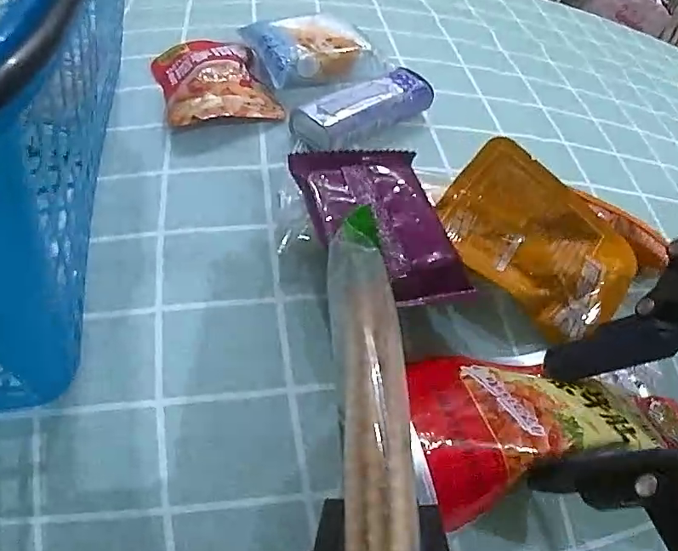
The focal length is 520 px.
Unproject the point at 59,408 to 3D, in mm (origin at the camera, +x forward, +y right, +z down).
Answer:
(155, -96, 40)

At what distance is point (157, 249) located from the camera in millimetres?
199

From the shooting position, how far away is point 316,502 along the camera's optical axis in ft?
0.498

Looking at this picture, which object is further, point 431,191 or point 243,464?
point 431,191

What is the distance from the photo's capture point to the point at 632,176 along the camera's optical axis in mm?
297

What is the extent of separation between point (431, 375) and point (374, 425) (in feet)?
0.227

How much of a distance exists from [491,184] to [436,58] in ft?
0.534

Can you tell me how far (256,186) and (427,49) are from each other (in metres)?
0.182

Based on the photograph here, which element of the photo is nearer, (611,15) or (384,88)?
(384,88)

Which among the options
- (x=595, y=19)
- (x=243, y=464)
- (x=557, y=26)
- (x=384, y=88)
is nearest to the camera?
(x=243, y=464)

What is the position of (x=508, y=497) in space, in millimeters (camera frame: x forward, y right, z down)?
(162, 58, 75)

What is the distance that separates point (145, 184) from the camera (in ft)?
0.719

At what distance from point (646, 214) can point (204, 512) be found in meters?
0.285

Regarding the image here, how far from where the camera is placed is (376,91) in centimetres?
25.3

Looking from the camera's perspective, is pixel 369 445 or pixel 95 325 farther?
pixel 95 325

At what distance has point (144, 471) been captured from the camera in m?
0.149

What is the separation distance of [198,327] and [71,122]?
0.278ft

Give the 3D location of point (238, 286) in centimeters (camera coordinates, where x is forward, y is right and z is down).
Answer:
(19.5, -3.8, 0.4)

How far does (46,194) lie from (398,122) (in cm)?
19.9

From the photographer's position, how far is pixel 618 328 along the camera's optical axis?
0.151 meters

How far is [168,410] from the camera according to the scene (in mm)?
162

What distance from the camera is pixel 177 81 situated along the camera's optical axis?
260 mm

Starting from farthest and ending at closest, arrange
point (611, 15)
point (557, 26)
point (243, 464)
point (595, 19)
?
point (611, 15) → point (595, 19) → point (557, 26) → point (243, 464)
